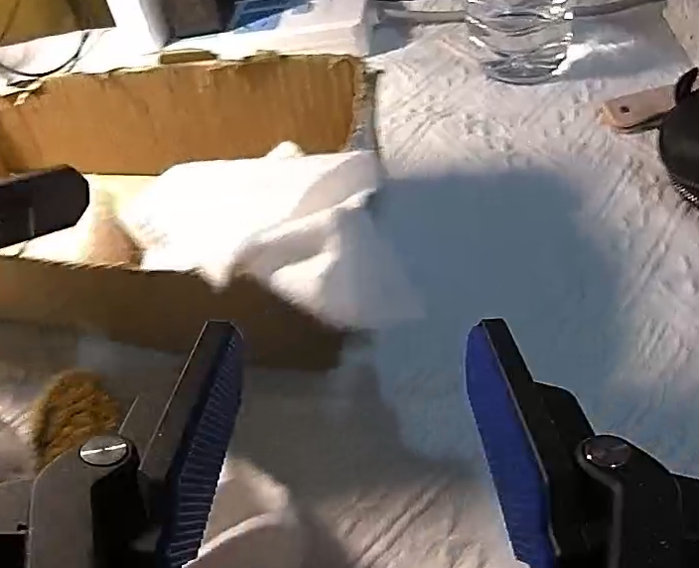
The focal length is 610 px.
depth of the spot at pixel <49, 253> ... 26.9 cm
